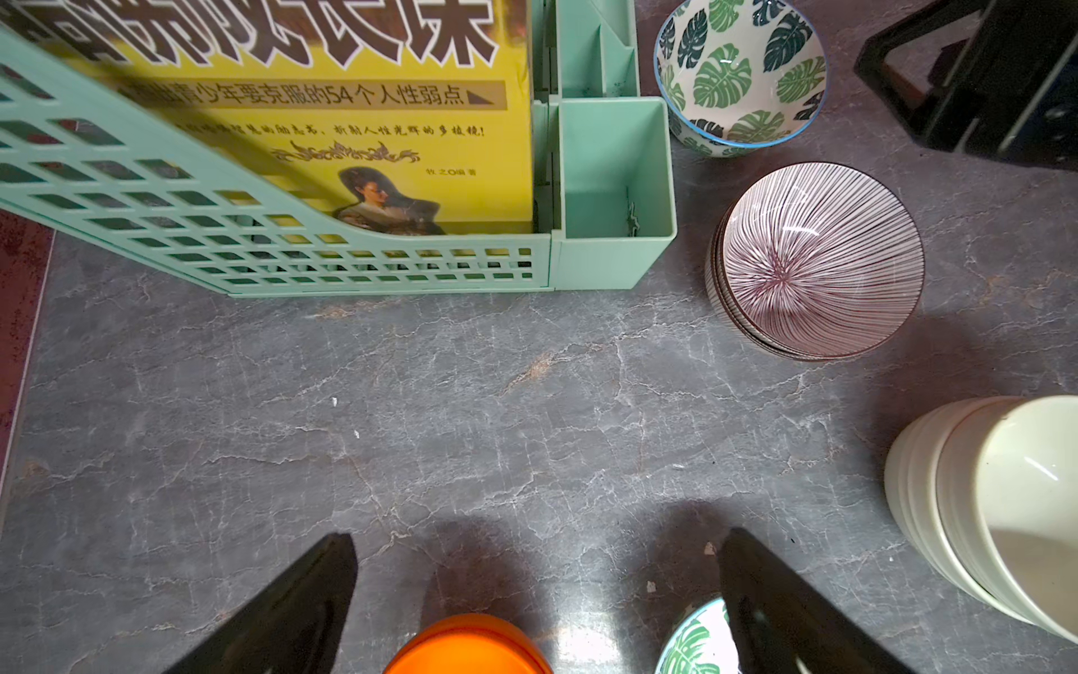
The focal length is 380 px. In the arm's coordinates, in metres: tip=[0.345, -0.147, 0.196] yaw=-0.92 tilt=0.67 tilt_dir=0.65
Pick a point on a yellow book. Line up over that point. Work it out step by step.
Yellow book: pixel (368, 101)
Going straight down, the gripper lands at: (535, 462)
Error right in the image ≈ -0.060 m
Error up in the image ≈ 0.135 m
Image right, in the arm's axes = (cos(yaw), sin(yaw)) = (cos(-0.92), sin(-0.92)) = (0.606, -0.796)
Image up, in the arm's axes = (-sin(yaw), cos(yaw)) = (0.796, 0.606)
Move = error right × image right + error up × image up = -0.060 × (0.606, -0.796) + 0.135 × (0.796, 0.606) = (0.071, 0.130) m
New position = tip + move = (0.345, -0.147) + (0.071, 0.130) = (0.416, -0.017) m
Length of the move = √(0.071² + 0.130²) = 0.148 m
Lined up before the move (within 0.02 m)? 0.148 ≥ 0.02, so no
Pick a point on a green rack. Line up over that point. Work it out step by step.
Green rack: pixel (132, 188)
Going straight down, the gripper lands at: (535, 462)
Error right in the image ≈ -0.170 m
Error up in the image ≈ 0.119 m
Image right, in the arm's axes = (cos(yaw), sin(yaw)) = (cos(-0.92), sin(-0.92)) = (0.606, -0.796)
Image up, in the arm's axes = (-sin(yaw), cos(yaw)) = (0.796, 0.606)
Move = error right × image right + error up × image up = -0.170 × (0.606, -0.796) + 0.119 × (0.796, 0.606) = (-0.008, 0.207) m
New position = tip + move = (0.345, -0.147) + (-0.008, 0.207) = (0.337, 0.060) m
Length of the move = √((-0.008)² + 0.207²) = 0.207 m
Lined up before the move (within 0.02 m)? 0.207 ≥ 0.02, so no
